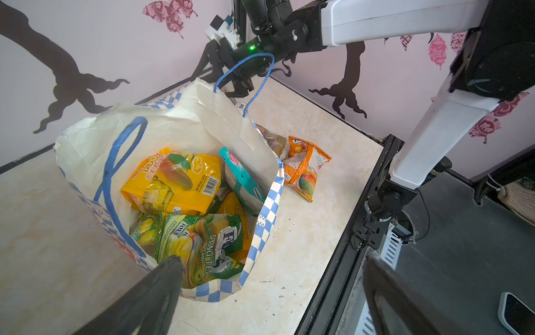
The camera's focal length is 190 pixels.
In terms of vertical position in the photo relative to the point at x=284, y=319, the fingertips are further up.
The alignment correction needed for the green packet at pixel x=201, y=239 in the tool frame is 11.7 centimeters to the left and 17.4 centimeters down.
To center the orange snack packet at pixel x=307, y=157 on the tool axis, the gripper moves 10.3 centimeters to the right and 12.9 centimeters down.
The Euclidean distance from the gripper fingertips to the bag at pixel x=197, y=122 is 34.6 centimeters.
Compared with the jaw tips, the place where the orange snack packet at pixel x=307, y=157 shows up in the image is higher.
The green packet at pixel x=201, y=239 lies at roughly 32.6 centimeters from the camera.
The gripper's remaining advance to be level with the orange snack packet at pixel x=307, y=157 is 37.9 centimeters.
